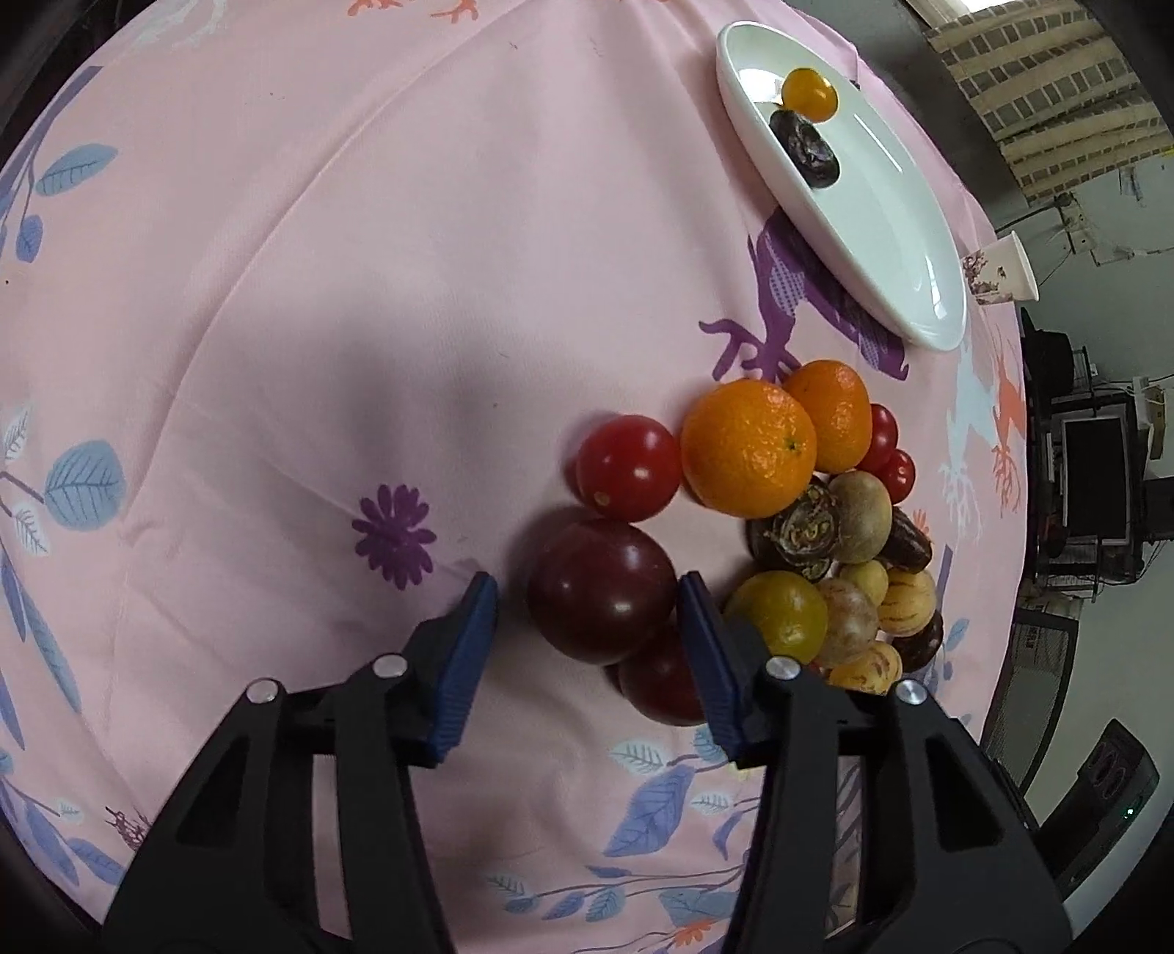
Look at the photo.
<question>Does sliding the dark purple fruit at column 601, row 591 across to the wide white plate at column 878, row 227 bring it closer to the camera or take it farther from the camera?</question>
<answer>Farther</answer>
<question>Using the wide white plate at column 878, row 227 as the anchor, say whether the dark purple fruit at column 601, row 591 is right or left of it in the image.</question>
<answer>Left</answer>
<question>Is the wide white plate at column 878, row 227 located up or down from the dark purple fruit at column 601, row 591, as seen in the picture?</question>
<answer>Up</answer>
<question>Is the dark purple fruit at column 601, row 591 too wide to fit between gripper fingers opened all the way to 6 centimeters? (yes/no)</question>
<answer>No</answer>
